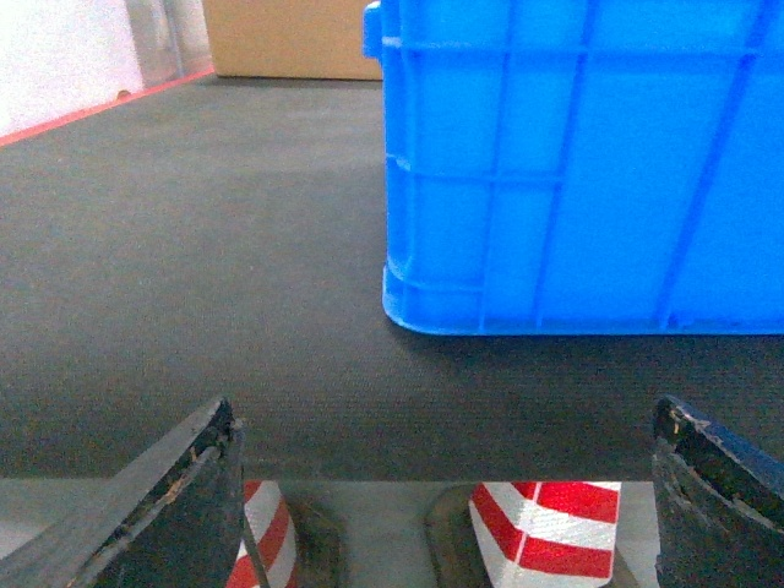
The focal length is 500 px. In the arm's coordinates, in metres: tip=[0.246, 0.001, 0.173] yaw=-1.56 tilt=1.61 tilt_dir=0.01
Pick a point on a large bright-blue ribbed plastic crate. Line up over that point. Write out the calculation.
Large bright-blue ribbed plastic crate: pixel (576, 158)
Spot straight below the gripper: below the picture
Error right in the picture ~ 0.061 m
Error up in the picture ~ 0.126 m
Picture right, in the arm's axes = (cos(yaw), sin(yaw)) = (cos(-1.56), sin(-1.56)) = (0.011, -1.000)
Picture up, in the arm's axes = (-sin(yaw), cos(yaw)) = (1.000, 0.011)
Move = error right * picture right + error up * picture up = 0.061 * (0.011, -1.000) + 0.126 * (1.000, 0.011) = (0.127, -0.060) m
New position = tip + move = (0.246, 0.001) + (0.127, -0.060) = (0.373, -0.059) m
Distance to move = sqrt(0.127**2 + (-0.060)**2) = 0.140 m
Lined up before moving (within 0.02 m)? 0.140 >= 0.02, so no
